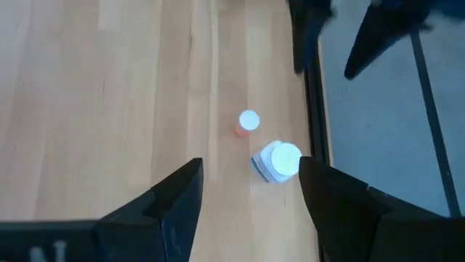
tcp to the white bottle at (277, 160) along the approach axis, how far Answer: 15.2cm.
Determine the axial distance between the fingertips and the white cap at (249, 118). Answer: 19.6cm.
